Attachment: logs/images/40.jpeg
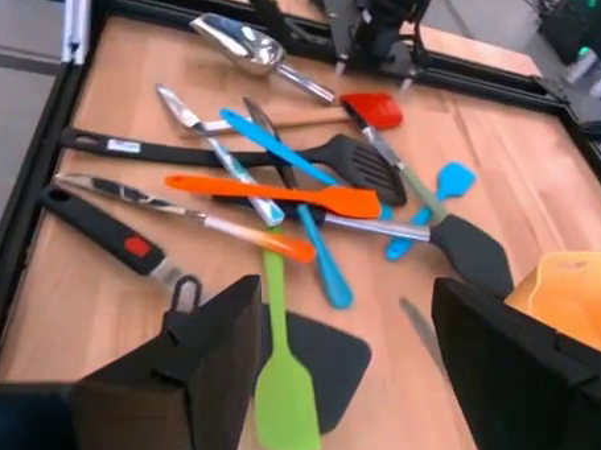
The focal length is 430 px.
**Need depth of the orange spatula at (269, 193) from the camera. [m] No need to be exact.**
Roughly 0.39 m.

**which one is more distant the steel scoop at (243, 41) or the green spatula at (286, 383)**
The steel scoop is farther.

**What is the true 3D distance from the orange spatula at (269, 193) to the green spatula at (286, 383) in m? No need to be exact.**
About 0.16 m apart.

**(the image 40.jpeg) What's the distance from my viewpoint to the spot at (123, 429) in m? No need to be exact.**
0.04 m.

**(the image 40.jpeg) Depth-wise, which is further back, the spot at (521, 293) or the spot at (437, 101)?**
the spot at (437, 101)

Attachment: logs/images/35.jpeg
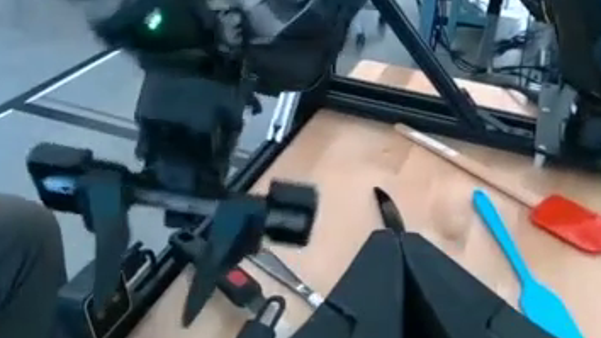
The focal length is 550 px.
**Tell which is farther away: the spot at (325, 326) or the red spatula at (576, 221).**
I'd go with the red spatula at (576, 221).

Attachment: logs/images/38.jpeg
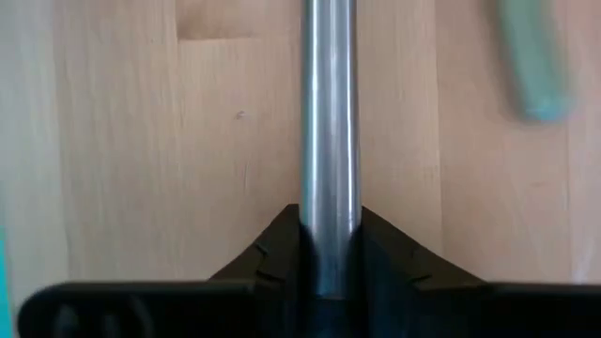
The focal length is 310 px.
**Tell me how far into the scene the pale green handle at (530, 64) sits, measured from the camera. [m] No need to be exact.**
0.11 m.

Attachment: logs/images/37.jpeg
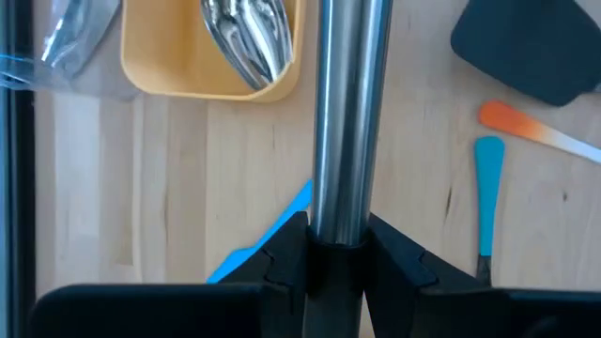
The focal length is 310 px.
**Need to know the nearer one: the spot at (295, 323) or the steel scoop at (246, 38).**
Looks like the spot at (295, 323).

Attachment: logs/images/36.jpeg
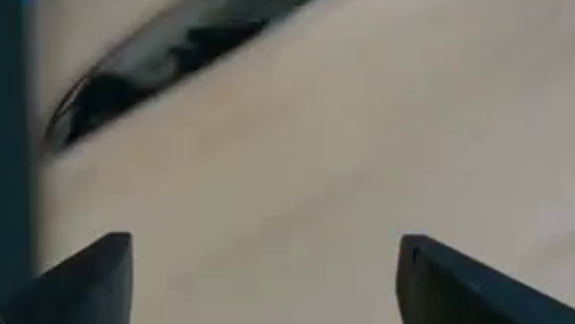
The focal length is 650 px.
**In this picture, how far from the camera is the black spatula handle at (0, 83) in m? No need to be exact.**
Around 0.18 m.

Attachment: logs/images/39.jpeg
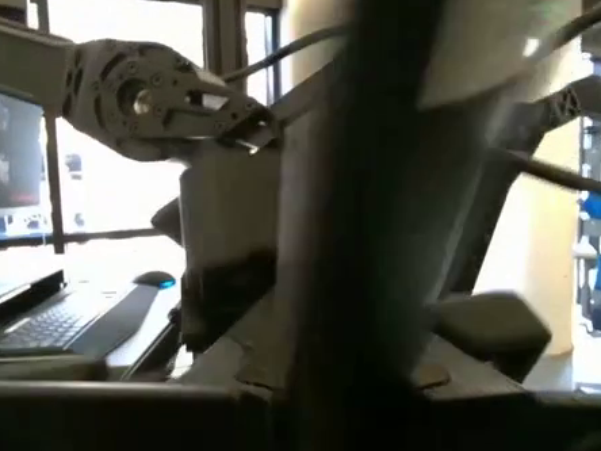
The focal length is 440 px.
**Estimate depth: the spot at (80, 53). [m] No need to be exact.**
It's about 0.23 m away.

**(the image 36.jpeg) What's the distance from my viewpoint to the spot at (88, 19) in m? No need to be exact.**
0.18 m or so.

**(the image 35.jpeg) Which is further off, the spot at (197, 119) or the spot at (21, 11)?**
Looks like the spot at (21, 11).

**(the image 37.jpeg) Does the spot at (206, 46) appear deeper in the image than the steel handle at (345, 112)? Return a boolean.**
true

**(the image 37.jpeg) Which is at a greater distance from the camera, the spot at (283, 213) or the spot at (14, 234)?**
the spot at (14, 234)

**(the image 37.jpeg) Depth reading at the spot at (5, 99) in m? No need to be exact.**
Depth: 0.36 m.

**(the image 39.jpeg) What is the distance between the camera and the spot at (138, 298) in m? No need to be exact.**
Depth: 0.94 m.

